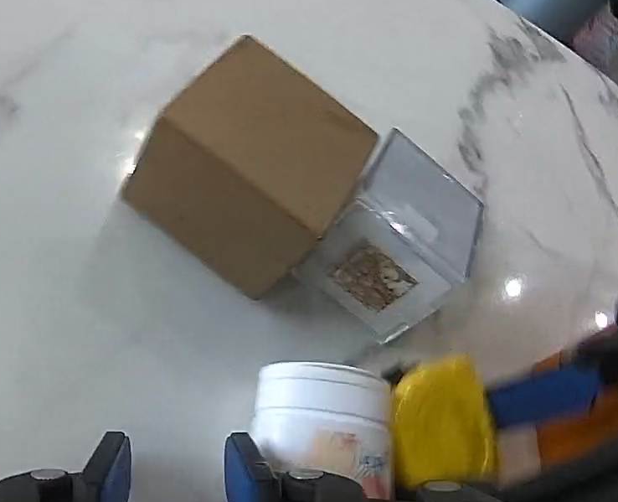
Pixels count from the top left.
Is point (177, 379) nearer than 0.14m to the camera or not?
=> No.
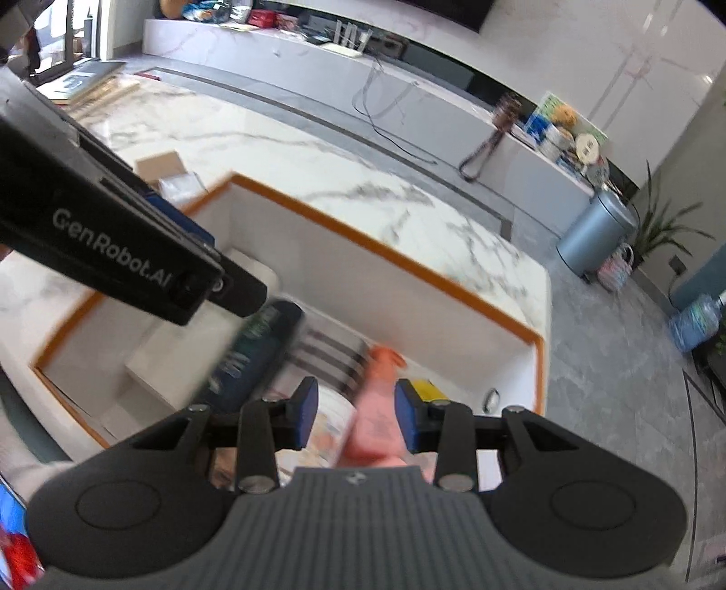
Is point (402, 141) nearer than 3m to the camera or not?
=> Yes.
